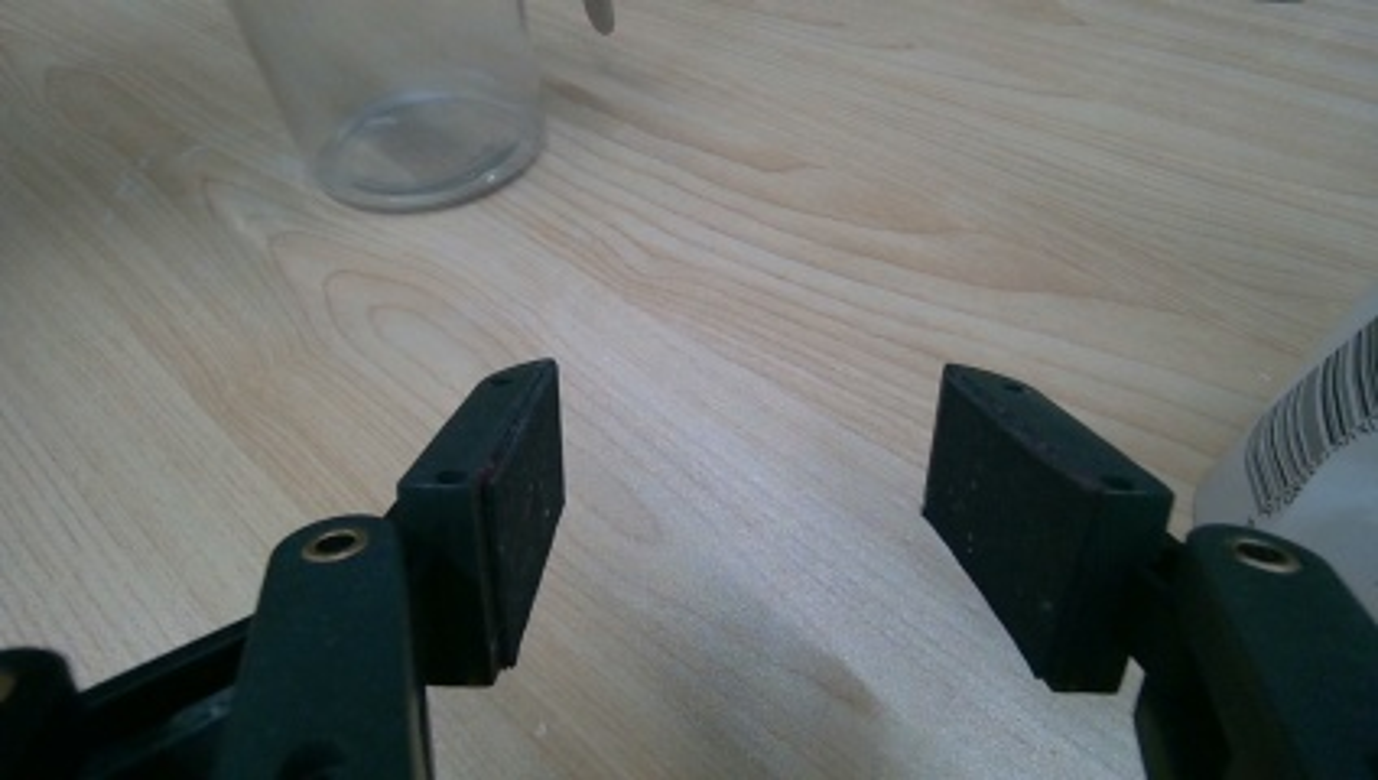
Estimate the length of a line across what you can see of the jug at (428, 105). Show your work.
Actual span: about 7.0 cm
Edge pixels: (281, 105), (537, 105)
Apparent span = 537 - 281 = 256 px
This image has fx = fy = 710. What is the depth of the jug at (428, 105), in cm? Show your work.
Distance from the camera = focal length * actual span / apparent span = 710 * 7.0 / 256 = 19.4 cm
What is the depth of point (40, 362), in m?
0.177
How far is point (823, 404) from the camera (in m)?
0.163
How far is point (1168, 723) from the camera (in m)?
0.063
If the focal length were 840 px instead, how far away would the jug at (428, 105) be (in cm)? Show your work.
Distance from the camera = focal length * actual span / apparent span = 840 * 7.0 / 256 = 23.0 cm
